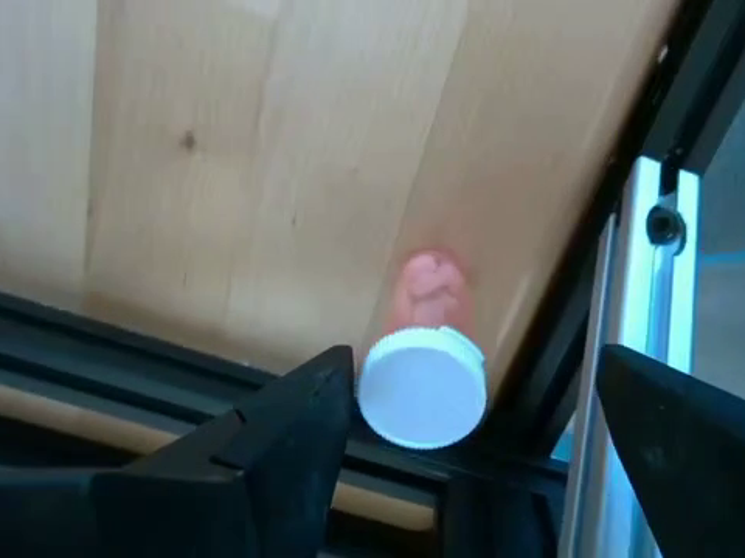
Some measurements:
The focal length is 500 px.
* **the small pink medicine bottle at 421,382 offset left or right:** left 10 millimeters
